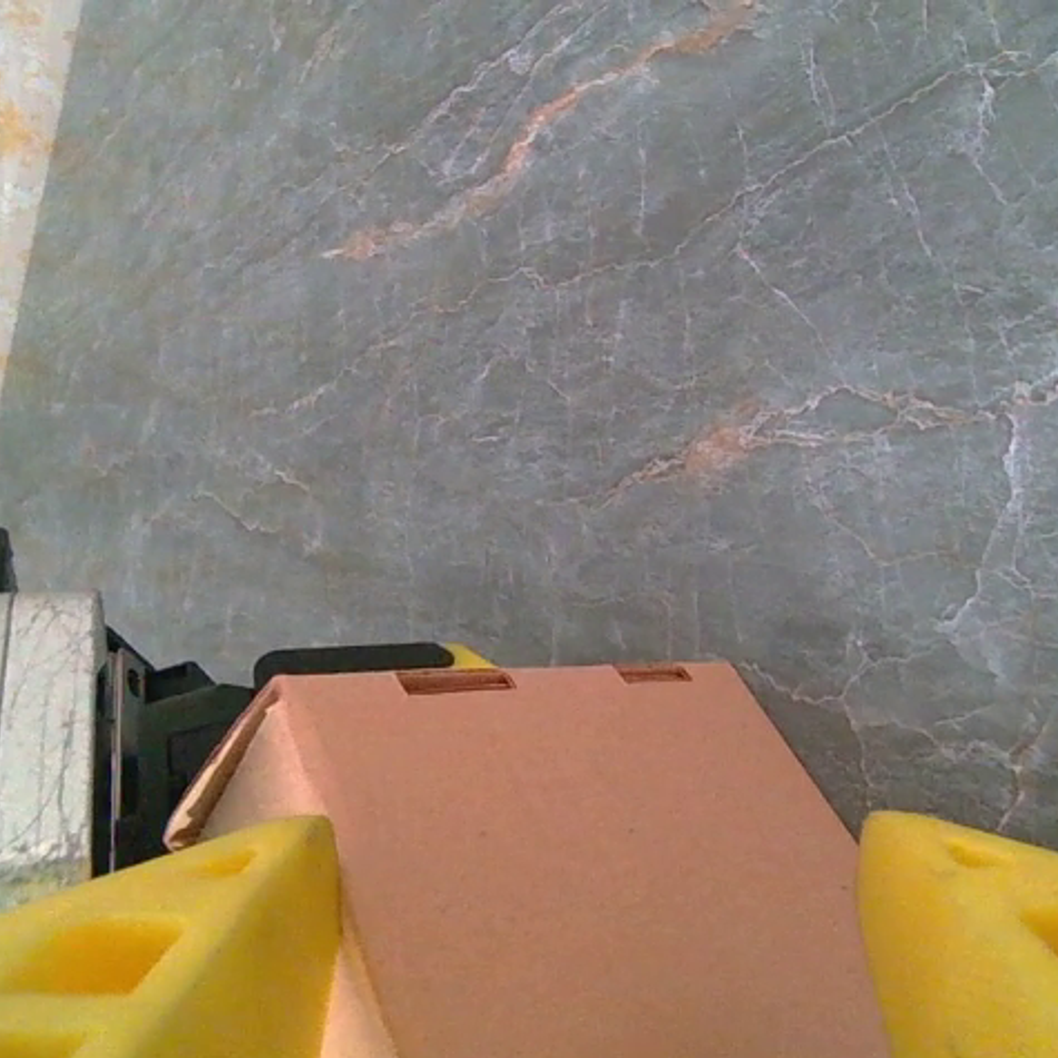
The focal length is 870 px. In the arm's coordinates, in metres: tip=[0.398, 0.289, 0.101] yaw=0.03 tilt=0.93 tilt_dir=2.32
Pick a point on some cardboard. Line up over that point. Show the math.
Cardboard: at (600, 869)
Going straight down, the gripper lands at: (907, 789)
Gap right in the picture ≈ -0.015 m
Gap up in the picture ≈ -0.007 m
Picture right, in the arm's axes = (cos(yaw), sin(yaw)) = (cos(0.03), sin(0.03)) = (1.000, 0.030)
Picture up, in the arm's axes = (-sin(yaw), cos(yaw)) = (-0.030, 1.000)
Move = gap right · picture right + gap up · picture up = -0.015 · (1.000, 0.030) + (-0.007) · (-0.030, 1.000) = (-0.015, -0.007) m
Target = tip + move = (0.398, 0.289) + (-0.015, -0.007) = (0.383, 0.282) m
Length of the move = √((-0.015)² + (-0.007)²) = 0.017 m
Lined up already (within 0.02 m)? 0.017 < 0.02, so yes
